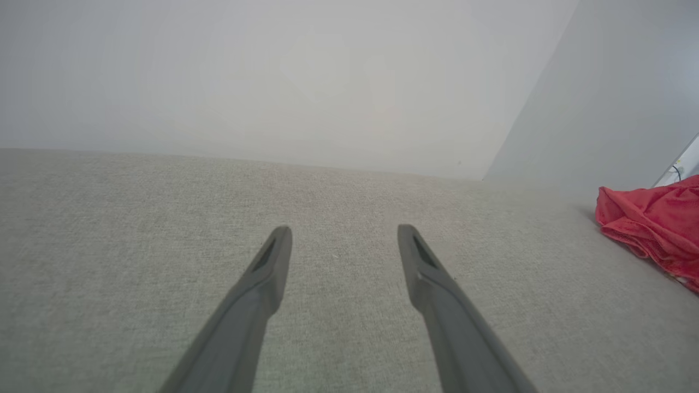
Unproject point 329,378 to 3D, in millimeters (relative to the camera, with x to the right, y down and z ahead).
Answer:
(-9, 95, 133)

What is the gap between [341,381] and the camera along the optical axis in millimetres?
133

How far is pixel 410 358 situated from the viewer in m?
0.147

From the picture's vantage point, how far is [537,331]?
17.5 cm

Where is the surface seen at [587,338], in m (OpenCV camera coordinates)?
(0.166, 0.104, 0.178)

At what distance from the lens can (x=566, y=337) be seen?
0.175 meters

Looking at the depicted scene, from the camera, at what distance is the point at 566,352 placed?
166 mm

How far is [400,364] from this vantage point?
143 millimetres

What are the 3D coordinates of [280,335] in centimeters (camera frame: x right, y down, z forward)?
(-3.6, 8.0, 14.4)

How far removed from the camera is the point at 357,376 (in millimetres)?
136

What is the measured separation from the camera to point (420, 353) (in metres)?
0.149

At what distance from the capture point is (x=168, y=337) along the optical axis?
0.131 metres
